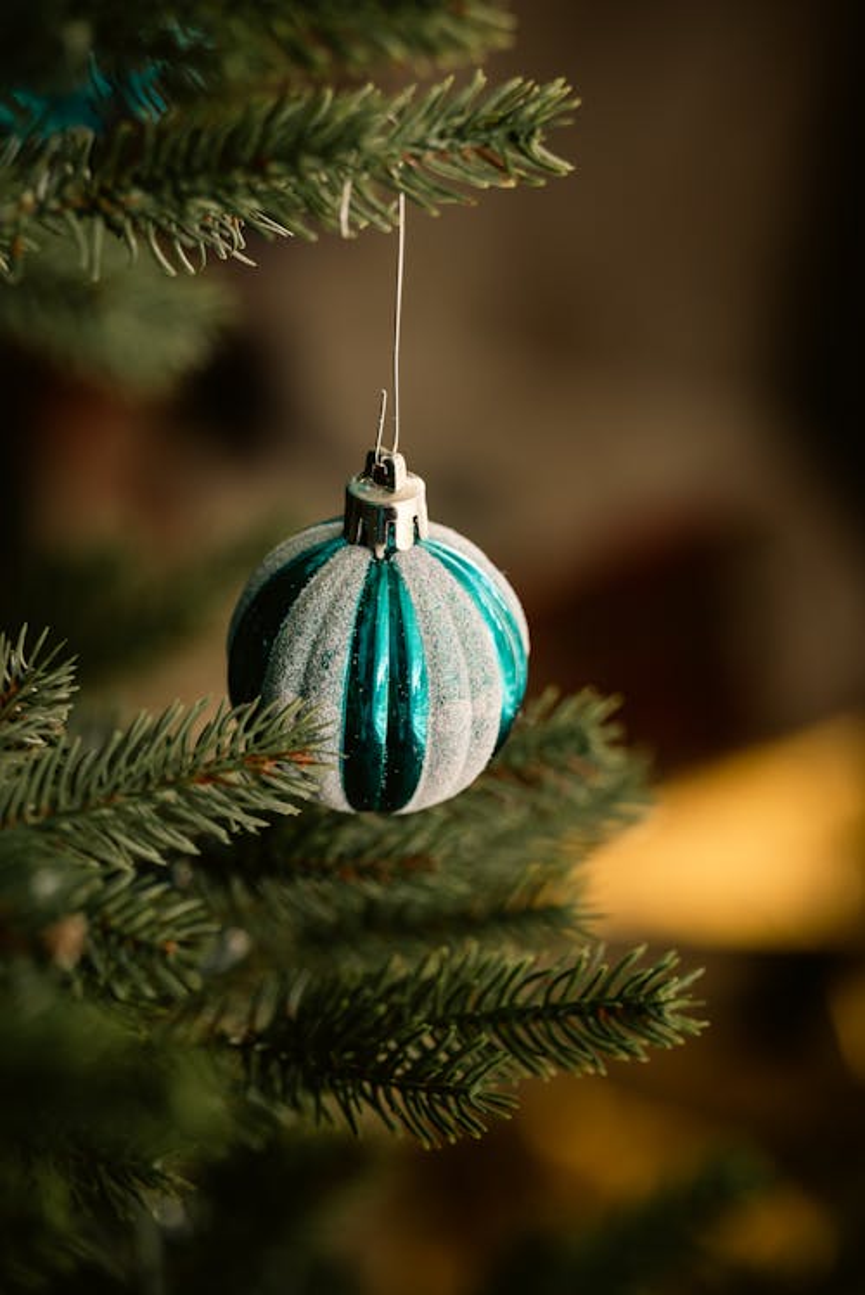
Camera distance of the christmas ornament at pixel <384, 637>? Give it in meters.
0.366 m from the camera.

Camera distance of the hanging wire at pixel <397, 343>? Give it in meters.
0.382 m from the camera.

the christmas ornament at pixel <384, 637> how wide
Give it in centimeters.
About 5.9 cm across.

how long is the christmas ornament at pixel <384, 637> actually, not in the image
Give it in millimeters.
My estimate is 122 mm.

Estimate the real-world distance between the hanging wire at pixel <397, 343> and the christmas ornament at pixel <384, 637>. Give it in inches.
Close to 2.5 in.

